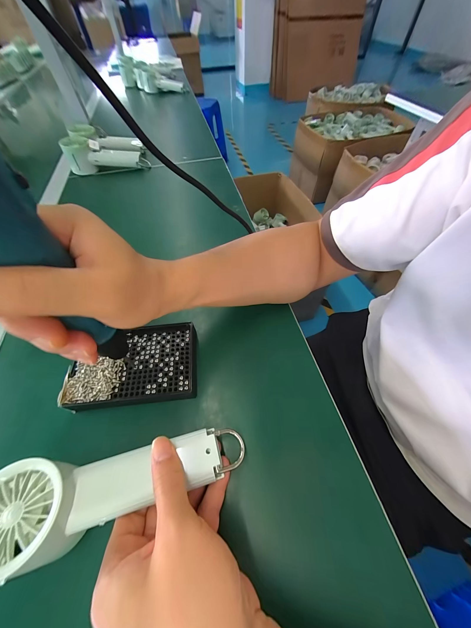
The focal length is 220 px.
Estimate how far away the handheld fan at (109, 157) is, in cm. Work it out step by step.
Edges: (62, 152), (144, 152)
Actual size ≈ 20.2 cm
Size in pixels = 144 - 62 = 82 px
Distance = focal length * actual size / size in pixels = 220 * 20.2 / 82 = 54.2 cm
